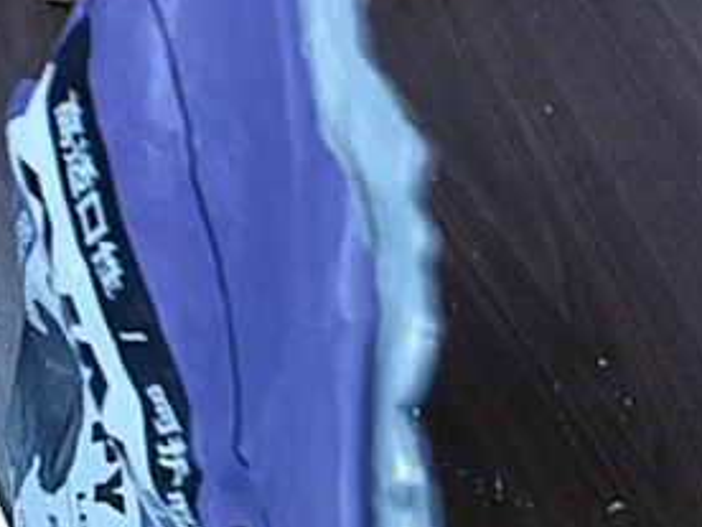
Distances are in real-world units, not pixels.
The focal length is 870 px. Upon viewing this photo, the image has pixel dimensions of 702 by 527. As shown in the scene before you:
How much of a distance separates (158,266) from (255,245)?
0.033 metres

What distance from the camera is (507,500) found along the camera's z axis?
0.368 metres

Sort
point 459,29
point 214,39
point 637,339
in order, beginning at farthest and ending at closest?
point 459,29 > point 637,339 > point 214,39

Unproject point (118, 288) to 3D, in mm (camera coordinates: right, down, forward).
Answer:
(-39, 4, 143)

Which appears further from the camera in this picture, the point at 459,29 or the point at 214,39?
the point at 459,29

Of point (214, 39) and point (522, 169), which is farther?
point (522, 169)

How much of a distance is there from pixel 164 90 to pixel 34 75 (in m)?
0.335

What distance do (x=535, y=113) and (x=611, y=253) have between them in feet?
0.263

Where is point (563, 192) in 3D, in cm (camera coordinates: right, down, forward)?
(10.3, -3.5, 41.2)

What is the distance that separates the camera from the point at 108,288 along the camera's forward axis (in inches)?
5.74

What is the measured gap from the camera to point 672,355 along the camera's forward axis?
0.390 meters

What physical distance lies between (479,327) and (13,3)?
299 millimetres

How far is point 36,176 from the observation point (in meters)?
0.160

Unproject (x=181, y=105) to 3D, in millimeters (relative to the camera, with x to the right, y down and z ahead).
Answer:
(-24, -22, 119)

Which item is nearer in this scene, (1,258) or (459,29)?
(1,258)

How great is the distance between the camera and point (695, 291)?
0.400 meters

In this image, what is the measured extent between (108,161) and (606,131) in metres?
0.335

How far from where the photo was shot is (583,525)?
14.38 inches

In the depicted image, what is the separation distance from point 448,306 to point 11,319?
8.03 inches

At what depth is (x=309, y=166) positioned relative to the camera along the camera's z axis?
0.087m

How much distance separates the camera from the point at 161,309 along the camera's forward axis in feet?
0.431

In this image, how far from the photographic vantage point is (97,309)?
0.494ft

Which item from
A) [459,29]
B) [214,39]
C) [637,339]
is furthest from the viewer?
[459,29]
